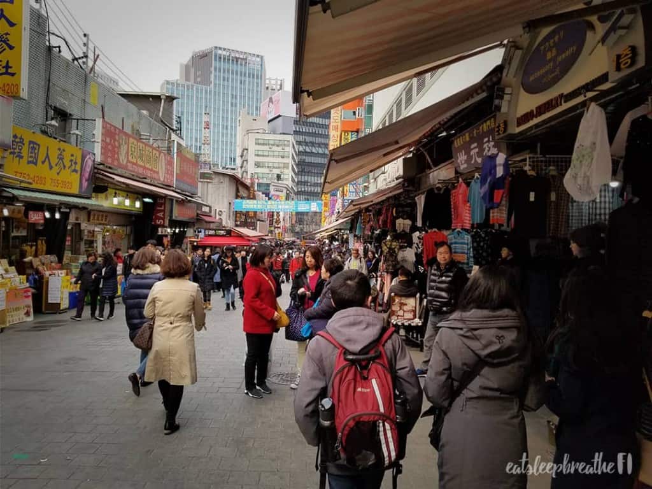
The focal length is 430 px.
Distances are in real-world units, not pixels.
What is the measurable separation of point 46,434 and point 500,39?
18.2 feet

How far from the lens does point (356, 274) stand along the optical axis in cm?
274

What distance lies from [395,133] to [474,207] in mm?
1965

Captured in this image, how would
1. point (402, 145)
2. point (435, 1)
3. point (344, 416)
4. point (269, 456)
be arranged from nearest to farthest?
point (344, 416)
point (435, 1)
point (269, 456)
point (402, 145)

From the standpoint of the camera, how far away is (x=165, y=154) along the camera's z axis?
18.4 m

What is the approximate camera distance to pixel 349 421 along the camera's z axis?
7.25ft

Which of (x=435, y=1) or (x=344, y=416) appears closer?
(x=344, y=416)

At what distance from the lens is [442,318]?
641cm

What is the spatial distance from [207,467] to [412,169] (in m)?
6.81

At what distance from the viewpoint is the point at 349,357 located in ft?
7.47

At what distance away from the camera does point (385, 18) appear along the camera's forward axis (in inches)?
111

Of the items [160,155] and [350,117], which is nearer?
[160,155]

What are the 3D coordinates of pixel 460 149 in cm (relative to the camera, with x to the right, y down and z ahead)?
(193, -136, 620)

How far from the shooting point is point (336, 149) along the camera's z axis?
6.39m

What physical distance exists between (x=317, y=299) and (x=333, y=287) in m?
2.92

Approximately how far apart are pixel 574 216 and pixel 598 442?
7.96 feet

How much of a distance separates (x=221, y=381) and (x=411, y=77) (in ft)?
16.7

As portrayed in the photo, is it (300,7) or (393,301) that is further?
(393,301)

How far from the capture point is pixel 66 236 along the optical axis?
13.5 m

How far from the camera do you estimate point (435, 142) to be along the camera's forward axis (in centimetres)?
823

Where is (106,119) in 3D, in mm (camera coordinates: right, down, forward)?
(-8253, -4694, 16188)

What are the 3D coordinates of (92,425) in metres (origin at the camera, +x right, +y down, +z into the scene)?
(-2.51, 1.95, 4.64)

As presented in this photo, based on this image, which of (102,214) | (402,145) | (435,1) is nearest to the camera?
(435,1)
